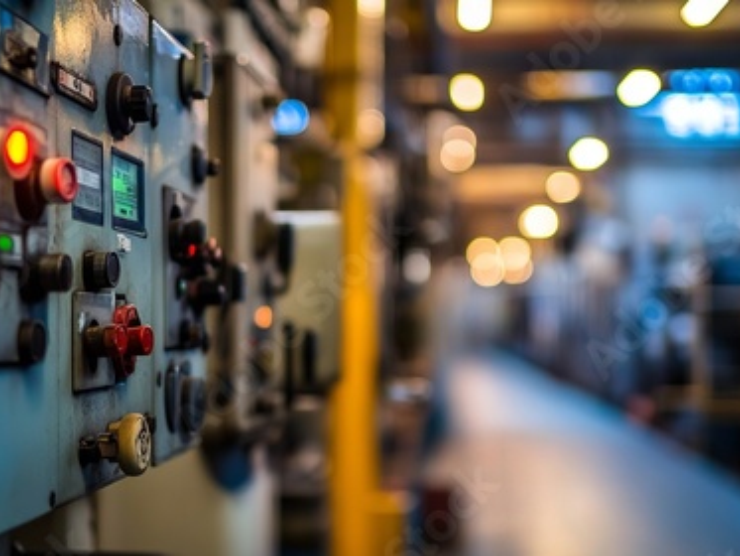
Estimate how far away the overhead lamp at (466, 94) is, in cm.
532.0
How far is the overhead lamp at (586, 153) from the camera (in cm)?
689.8
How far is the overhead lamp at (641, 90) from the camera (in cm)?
507.8
